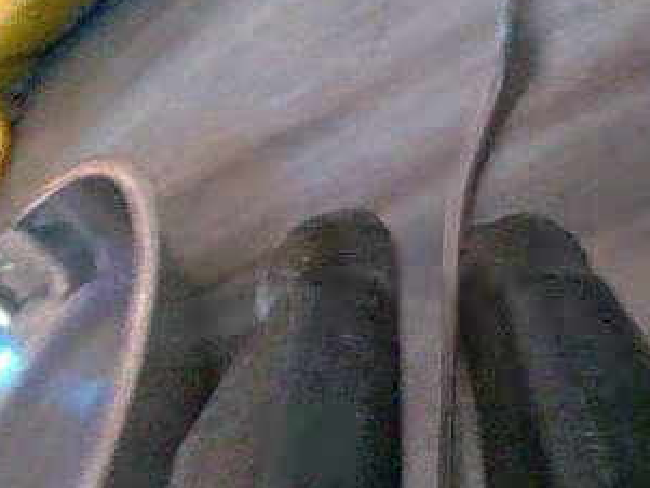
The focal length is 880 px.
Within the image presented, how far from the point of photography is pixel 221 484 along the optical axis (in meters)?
0.062

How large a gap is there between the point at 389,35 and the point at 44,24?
271mm

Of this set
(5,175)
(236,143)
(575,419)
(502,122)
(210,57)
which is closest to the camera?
(575,419)

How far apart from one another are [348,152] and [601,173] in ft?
0.224

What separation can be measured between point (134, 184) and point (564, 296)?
0.130 m

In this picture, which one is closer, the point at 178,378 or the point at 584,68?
the point at 584,68

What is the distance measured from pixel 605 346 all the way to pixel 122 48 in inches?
12.67

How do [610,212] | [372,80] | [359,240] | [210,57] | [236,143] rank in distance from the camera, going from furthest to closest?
[210,57], [236,143], [372,80], [610,212], [359,240]

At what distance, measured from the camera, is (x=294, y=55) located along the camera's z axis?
0.748 feet

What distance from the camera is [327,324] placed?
73 millimetres

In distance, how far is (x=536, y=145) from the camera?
0.137 meters

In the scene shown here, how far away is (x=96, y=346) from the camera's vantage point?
0.741 feet

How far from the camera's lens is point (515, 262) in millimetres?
89

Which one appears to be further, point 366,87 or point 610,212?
point 366,87

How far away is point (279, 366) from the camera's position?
2.73 inches

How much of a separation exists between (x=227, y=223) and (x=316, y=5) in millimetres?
66

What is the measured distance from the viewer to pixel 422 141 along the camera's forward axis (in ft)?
0.533

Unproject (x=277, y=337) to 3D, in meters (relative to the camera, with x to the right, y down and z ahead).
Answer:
(-0.004, 0.008, 0.073)

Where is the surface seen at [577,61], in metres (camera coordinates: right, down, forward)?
(0.041, -0.030, 0.139)

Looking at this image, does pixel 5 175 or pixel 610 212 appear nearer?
pixel 610 212

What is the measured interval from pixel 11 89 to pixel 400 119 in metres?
0.344

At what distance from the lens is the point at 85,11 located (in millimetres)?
420

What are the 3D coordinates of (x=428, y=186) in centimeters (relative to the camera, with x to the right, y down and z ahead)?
(1.8, -1.0, 15.4)
